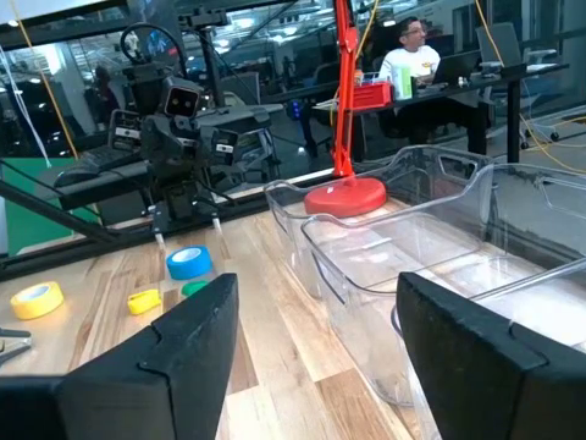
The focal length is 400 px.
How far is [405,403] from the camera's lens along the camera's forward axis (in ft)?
0.972

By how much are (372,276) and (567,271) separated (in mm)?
222

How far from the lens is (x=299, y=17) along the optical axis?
12.179 ft

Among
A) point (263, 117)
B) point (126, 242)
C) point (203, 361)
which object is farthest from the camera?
point (263, 117)

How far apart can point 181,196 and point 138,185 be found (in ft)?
2.001

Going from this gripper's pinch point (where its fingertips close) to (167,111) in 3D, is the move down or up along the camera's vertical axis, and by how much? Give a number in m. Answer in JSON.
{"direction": "up", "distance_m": 0.177}

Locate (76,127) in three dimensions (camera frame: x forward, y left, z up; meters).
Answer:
(3.360, 1.880, 0.800)

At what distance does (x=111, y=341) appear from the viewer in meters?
0.442

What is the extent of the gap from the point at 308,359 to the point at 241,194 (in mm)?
550

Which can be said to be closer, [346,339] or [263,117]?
[346,339]

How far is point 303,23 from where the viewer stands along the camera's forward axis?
3733 millimetres

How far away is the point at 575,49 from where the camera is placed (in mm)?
4101

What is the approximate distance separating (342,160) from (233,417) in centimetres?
50.9

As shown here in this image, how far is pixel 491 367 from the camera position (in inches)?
2.59

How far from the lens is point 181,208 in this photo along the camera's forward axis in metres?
0.734

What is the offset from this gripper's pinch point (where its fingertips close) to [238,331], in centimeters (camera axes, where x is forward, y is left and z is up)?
(30.6, 6.6, -9.9)

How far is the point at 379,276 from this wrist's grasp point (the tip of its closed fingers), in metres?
0.375

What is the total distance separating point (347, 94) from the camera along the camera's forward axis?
0.706 metres

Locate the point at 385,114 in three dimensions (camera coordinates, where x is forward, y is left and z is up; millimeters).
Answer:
(3080, -717, 823)

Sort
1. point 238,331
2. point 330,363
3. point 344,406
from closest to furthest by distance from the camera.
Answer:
point 344,406
point 330,363
point 238,331

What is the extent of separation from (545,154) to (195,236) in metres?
3.613

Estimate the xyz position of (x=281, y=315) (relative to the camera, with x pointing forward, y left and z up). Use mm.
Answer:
(429, 13, -104)

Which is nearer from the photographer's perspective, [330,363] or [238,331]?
[330,363]

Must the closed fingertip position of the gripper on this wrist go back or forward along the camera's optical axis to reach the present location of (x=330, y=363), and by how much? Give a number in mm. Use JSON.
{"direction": "forward", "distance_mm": 239}

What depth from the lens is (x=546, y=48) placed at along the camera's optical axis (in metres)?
4.058

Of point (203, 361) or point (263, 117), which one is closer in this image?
point (203, 361)

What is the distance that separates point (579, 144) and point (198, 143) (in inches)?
155.92
